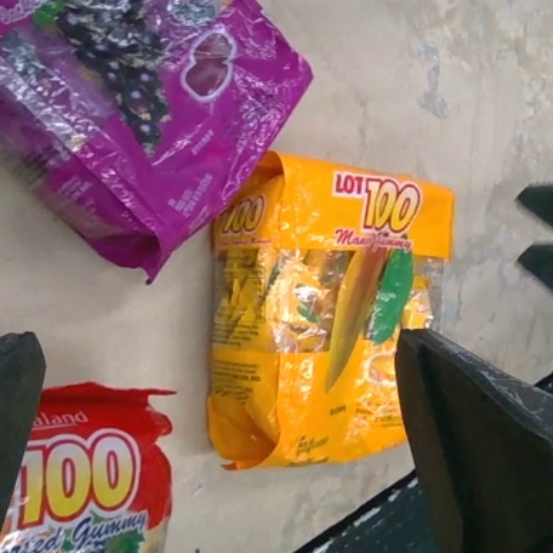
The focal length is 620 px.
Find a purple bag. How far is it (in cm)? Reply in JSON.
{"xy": [76, 23], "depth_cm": 26.0}
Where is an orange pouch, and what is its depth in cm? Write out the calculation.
Position in the image: (333, 240)
Opposite edges: (292, 465), (343, 168)
Apparent size = sqrt((343 - 292)**2 + (465 - 168)**2) = 301 px
Actual size ~ 14.9 cm
Depth = focal length * actual size / apparent size = 620 * 14.9 / 301 = 30.7 cm
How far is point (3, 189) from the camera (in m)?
0.28
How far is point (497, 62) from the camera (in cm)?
51.8
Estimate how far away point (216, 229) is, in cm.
33.2
